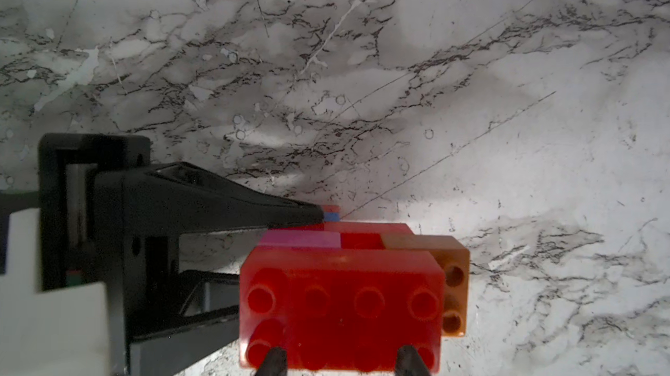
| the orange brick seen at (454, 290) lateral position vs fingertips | Right 3.9cm |
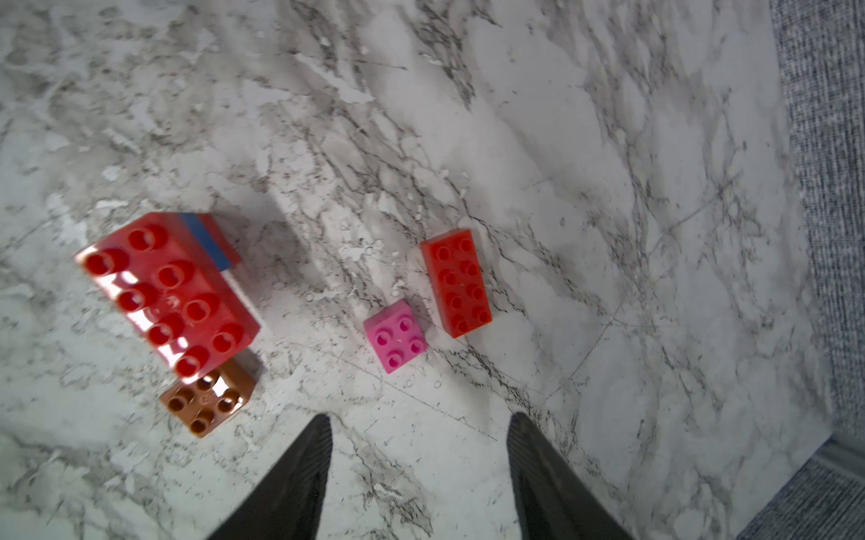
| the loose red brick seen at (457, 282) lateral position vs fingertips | Right 2.2cm |
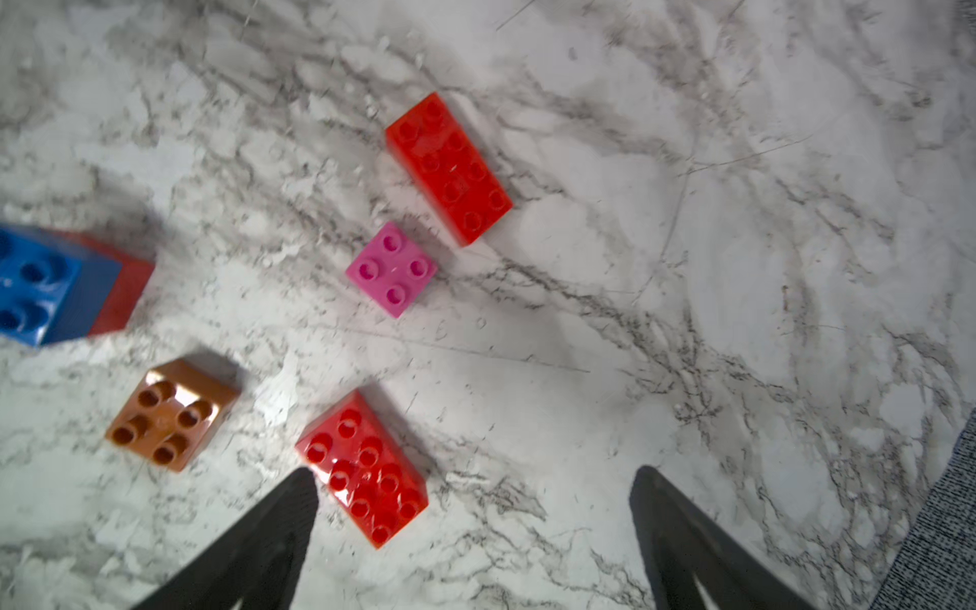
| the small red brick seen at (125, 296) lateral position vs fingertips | Left 15.3cm |
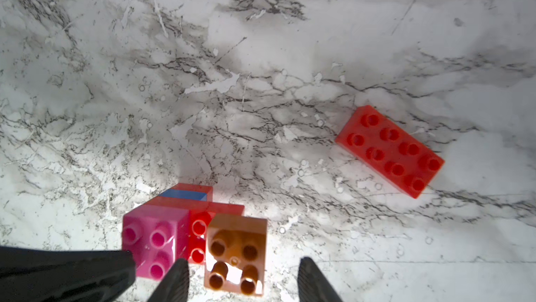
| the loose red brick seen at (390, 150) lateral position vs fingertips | Right 10.1cm |
